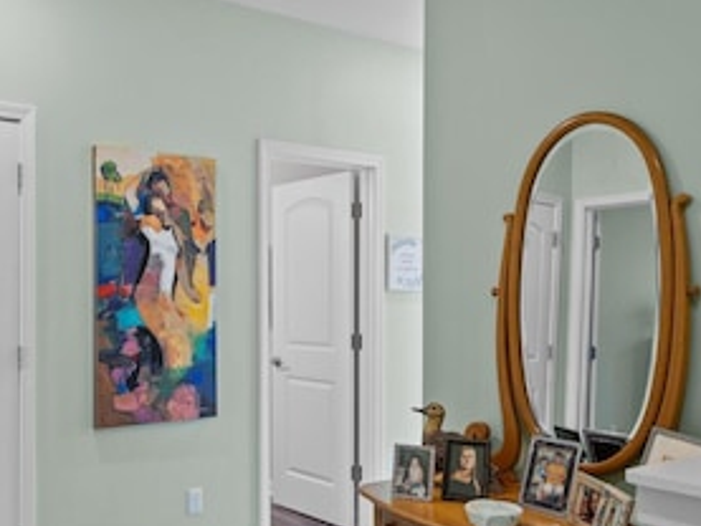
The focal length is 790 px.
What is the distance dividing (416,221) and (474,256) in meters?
1.89

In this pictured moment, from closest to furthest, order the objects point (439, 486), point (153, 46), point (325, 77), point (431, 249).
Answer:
point (439, 486)
point (431, 249)
point (153, 46)
point (325, 77)

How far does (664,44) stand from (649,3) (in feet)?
0.45

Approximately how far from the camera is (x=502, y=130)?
2.80 metres

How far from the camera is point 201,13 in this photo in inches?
147

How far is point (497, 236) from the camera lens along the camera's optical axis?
280 centimetres

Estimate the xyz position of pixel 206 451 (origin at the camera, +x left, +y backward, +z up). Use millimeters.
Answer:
(694, -3660, -897)

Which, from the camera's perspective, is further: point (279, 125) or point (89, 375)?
point (279, 125)

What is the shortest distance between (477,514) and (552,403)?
20.2 inches

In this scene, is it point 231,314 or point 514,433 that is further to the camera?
point 231,314

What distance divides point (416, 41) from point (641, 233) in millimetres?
2582

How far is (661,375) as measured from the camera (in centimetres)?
229

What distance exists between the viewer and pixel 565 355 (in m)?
2.52

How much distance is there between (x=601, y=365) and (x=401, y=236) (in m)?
2.29

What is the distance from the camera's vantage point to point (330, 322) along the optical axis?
4614 mm

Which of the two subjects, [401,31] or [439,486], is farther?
[401,31]

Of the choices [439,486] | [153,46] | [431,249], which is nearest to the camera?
[439,486]

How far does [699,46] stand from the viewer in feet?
7.62

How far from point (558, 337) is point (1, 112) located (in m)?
2.26

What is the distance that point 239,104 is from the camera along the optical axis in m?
3.87

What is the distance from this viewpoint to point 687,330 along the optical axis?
7.44 ft

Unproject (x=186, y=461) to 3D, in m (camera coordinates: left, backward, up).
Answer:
(0.78, -3.58, -0.93)

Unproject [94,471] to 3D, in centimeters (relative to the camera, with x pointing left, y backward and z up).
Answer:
(111, -327, -91)
